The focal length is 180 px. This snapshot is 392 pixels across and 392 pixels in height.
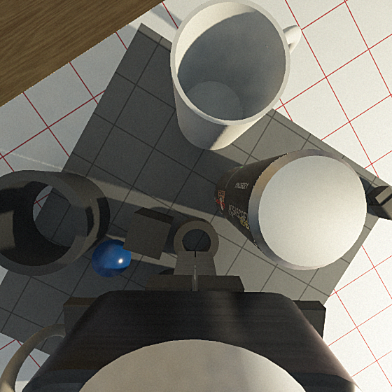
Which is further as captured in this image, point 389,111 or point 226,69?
point 389,111

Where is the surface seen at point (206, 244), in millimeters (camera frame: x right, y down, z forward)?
(13, 58, 216)

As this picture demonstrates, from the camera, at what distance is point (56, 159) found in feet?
0.657

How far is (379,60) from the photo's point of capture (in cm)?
21.1

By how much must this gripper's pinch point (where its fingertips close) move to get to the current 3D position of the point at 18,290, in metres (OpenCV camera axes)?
(-0.205, 0.058, 0.067)

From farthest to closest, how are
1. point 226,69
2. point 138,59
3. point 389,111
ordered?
1. point 389,111
2. point 138,59
3. point 226,69

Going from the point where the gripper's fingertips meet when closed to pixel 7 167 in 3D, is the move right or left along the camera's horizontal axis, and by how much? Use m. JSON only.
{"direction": "left", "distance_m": 0.207}

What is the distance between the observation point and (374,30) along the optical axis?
20.8 centimetres

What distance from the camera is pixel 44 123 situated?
196mm

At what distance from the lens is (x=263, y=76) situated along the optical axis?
145 mm

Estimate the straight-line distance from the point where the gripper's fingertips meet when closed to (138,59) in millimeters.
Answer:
216

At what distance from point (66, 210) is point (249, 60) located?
0.237 metres

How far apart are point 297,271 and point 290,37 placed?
23.7 cm

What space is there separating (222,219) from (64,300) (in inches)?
8.33

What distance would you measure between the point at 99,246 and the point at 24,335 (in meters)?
0.158

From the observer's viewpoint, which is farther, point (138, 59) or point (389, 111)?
point (389, 111)

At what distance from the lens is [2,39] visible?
370mm

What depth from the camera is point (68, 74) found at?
0.635ft

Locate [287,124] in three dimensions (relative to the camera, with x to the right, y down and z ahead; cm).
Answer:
(10.7, -8.4, 21.1)

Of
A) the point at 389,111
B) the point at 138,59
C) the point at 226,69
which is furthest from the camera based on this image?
the point at 389,111

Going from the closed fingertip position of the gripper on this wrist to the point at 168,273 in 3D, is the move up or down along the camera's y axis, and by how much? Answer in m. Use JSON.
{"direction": "down", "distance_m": 0.036}

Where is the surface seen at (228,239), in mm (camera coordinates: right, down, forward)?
(39, 53, 218)

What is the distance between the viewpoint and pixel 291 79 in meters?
0.207

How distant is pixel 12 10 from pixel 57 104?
350 mm

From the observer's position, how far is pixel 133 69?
0.197 meters

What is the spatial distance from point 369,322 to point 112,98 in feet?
1.395
